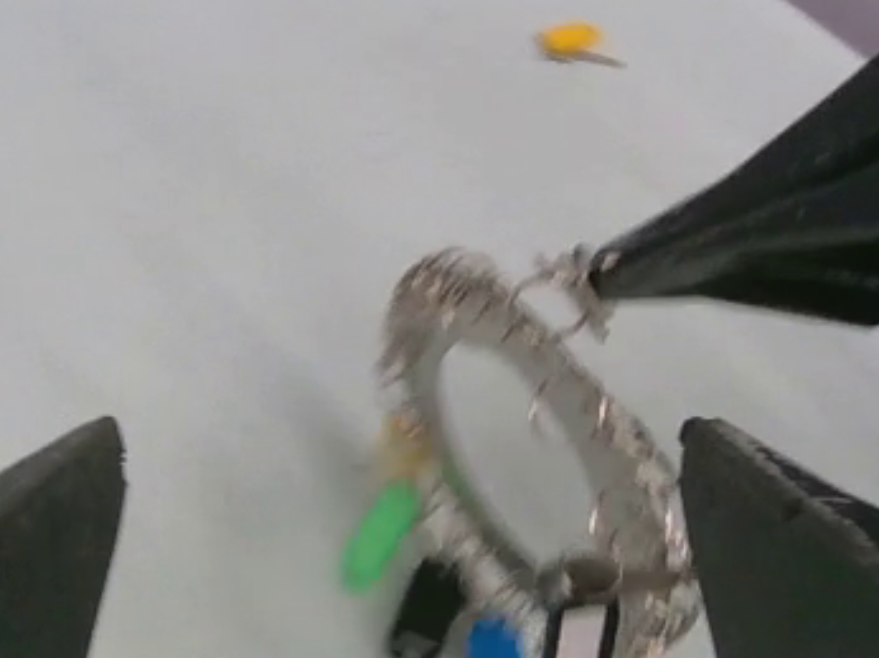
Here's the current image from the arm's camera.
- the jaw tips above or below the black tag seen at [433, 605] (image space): Above.
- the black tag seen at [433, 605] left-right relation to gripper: Right.
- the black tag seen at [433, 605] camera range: 15.9 inches.
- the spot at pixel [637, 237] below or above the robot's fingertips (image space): Above.
